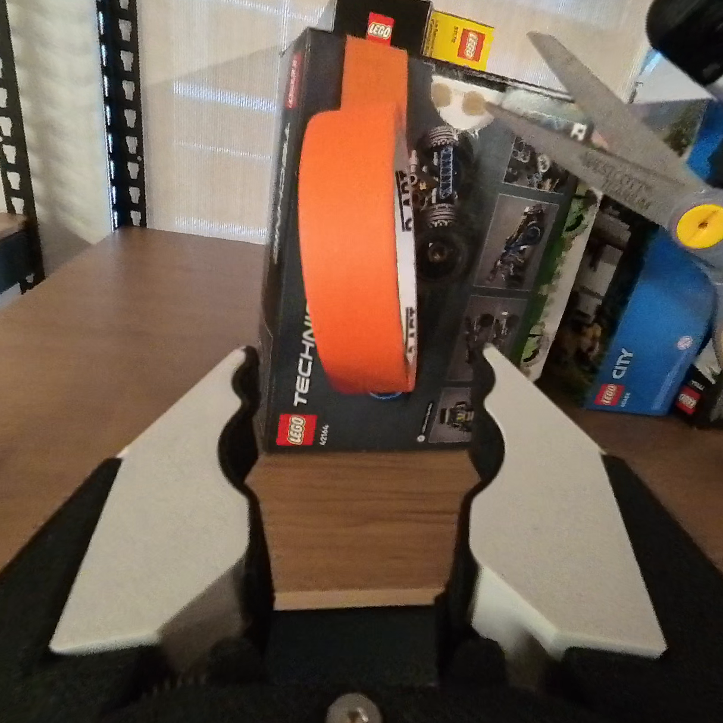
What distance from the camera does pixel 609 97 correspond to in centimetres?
19.9

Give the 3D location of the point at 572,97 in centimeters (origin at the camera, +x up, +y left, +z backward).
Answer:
(11.3, -9.2, -21.4)

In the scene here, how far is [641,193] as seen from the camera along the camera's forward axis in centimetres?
19.1

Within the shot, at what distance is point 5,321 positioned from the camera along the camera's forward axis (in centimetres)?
35.5

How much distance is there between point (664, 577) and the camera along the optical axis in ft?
0.217

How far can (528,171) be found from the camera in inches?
9.10

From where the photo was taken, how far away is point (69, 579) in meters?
0.068

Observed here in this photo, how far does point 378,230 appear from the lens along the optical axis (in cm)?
12.8

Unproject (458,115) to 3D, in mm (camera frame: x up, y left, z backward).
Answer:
(104, -42, -211)

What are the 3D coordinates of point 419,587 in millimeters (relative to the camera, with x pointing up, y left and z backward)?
(-95, -25, -194)

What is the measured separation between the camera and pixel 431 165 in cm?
21.6

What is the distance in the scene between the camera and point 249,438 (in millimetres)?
104
